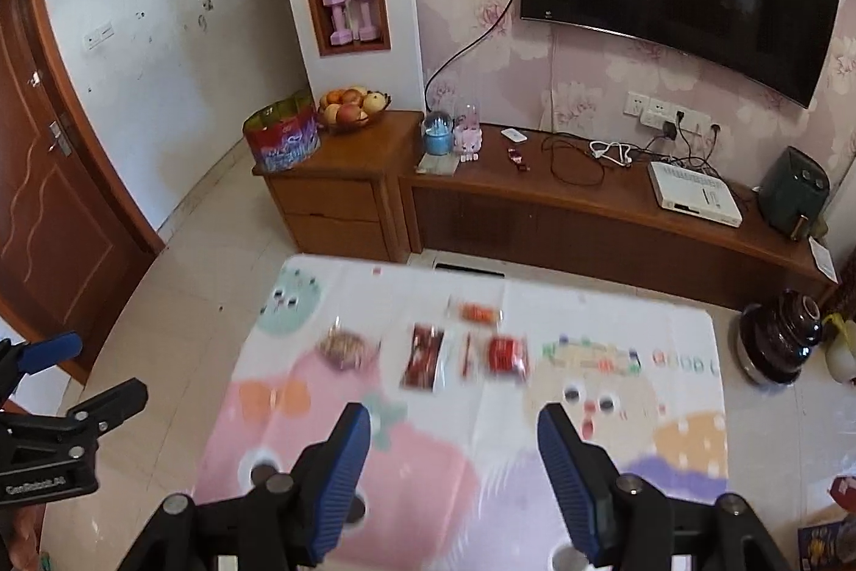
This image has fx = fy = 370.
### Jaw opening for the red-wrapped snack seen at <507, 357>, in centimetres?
4.9

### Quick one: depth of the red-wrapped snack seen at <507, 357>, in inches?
16.5

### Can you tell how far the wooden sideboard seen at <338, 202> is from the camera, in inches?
45.1

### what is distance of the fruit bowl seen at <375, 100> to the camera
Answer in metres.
1.075

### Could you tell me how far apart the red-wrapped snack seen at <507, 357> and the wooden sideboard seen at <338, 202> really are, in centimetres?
94.1

